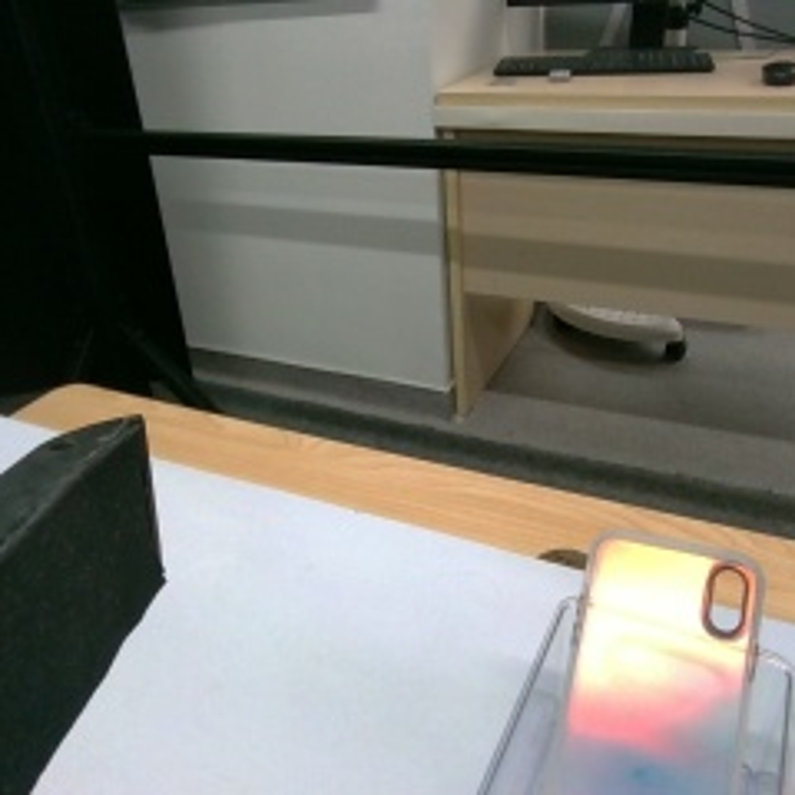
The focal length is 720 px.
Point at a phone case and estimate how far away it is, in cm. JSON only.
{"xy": [650, 733], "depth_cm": 29.7}
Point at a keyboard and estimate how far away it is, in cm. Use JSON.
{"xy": [601, 61], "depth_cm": 149.3}
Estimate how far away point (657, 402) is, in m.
1.784
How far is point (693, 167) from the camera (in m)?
0.979
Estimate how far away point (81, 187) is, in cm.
146.6
